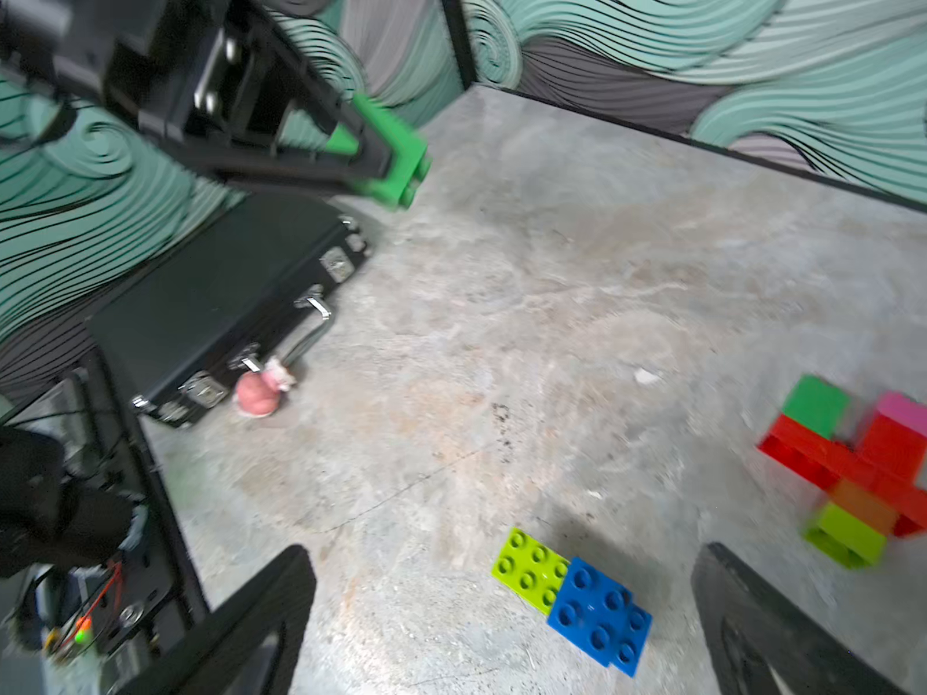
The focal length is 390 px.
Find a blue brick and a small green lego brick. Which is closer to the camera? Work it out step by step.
Blue brick: pixel (597, 618), depth ≈ 19.2 cm
Small green lego brick: pixel (528, 568), depth ≈ 25.0 cm
Depths: 19.2 < 25.0
Closer: blue brick
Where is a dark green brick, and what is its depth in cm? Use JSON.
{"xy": [814, 403], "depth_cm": 29.9}
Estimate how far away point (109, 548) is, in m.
0.356
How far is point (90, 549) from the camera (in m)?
0.345
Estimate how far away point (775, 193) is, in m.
0.461
